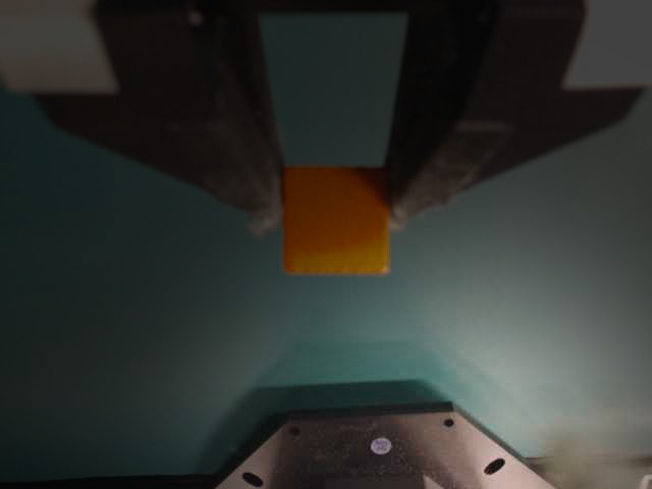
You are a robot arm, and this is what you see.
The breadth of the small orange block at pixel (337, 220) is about 0.024 m.
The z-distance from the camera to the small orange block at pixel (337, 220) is 0.144 m.
